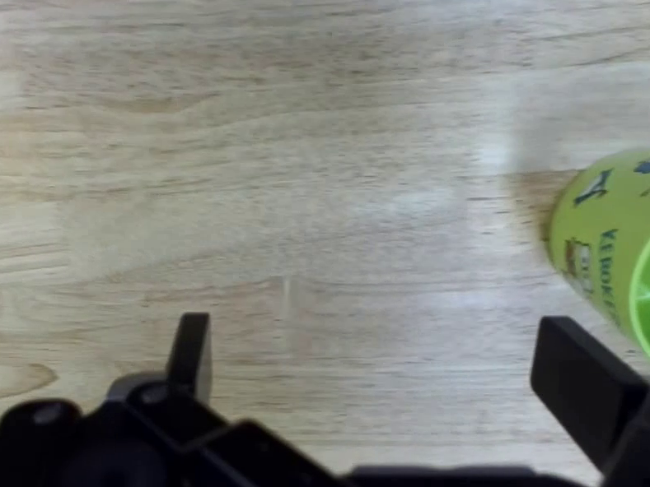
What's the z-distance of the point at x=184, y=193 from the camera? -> 331 mm
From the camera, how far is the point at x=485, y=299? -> 343 mm
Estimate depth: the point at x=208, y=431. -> 98 mm
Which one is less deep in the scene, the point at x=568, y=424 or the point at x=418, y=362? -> The point at x=568, y=424
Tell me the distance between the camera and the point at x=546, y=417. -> 361 mm
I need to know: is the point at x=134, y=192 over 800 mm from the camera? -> No
